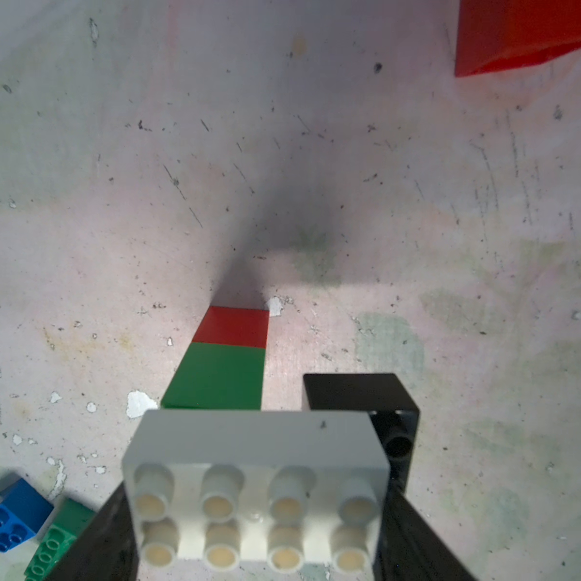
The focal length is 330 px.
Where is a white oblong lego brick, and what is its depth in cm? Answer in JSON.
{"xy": [360, 509], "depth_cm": 7.1}
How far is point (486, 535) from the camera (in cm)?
21.0
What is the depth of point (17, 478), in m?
0.232
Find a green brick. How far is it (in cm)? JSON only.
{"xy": [218, 376], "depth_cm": 12.0}
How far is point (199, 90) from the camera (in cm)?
14.4
